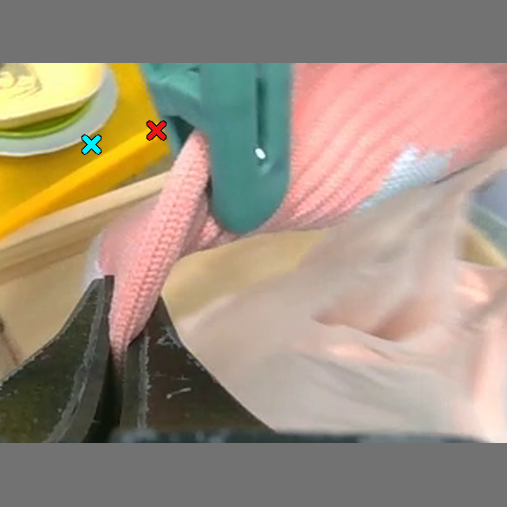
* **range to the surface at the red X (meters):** 0.58
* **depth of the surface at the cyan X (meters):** 0.60
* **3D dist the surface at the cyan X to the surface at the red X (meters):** 0.07
